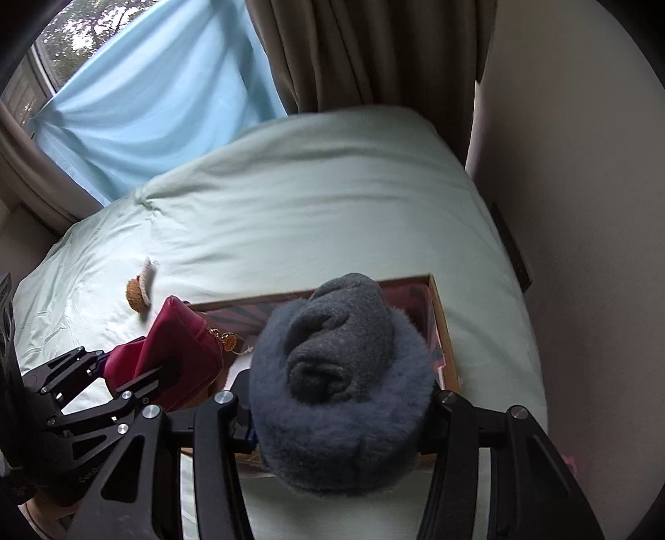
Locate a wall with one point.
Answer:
[582,208]

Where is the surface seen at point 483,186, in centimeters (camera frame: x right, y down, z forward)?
(42.9, -28.1, 60.0)

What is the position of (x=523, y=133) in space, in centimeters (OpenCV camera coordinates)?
(40.0, -31.8, 35.0)

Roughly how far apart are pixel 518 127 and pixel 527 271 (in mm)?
331

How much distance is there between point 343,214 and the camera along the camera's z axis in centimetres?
40.6

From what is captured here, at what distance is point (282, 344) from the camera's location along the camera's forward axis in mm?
86

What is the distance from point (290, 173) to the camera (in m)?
0.482

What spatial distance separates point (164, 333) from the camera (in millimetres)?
136

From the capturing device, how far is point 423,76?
48.6 centimetres

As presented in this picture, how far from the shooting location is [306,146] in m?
0.486

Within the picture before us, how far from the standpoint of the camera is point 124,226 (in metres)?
0.582

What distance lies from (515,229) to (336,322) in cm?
61.6

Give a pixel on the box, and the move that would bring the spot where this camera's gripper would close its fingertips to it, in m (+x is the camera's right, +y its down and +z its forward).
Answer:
(441, 316), offset (0.091, -0.009, 0.074)

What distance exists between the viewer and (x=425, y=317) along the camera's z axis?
0.256 m

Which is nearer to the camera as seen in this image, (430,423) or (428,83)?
(430,423)

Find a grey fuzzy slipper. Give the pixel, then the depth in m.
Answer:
(341, 374), 0.071 m

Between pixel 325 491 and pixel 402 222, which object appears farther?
pixel 402 222

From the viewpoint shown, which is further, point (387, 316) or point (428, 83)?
point (428, 83)

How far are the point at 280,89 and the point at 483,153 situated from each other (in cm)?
57.4

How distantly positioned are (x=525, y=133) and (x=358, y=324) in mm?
571
